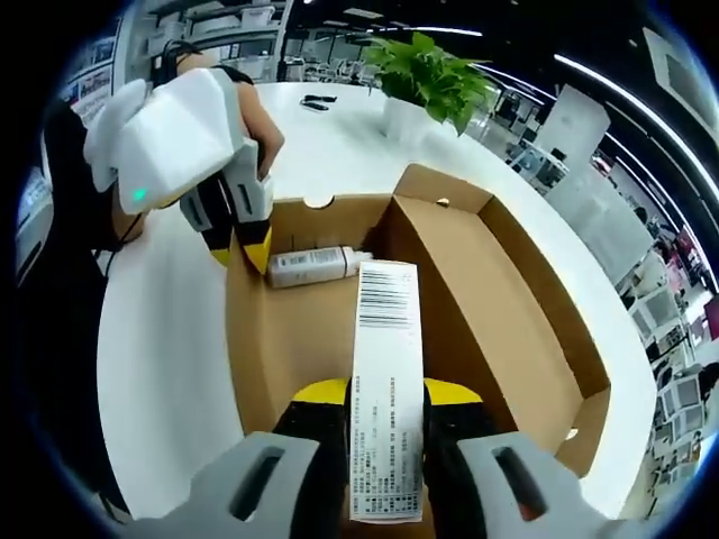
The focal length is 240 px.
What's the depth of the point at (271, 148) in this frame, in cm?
14.2 cm.
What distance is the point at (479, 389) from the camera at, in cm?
14.8 cm.
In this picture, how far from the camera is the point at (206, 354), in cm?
17.4 cm.
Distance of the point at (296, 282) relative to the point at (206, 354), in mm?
122 mm.
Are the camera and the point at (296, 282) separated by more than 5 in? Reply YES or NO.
YES.
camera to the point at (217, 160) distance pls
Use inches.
3.5 in.
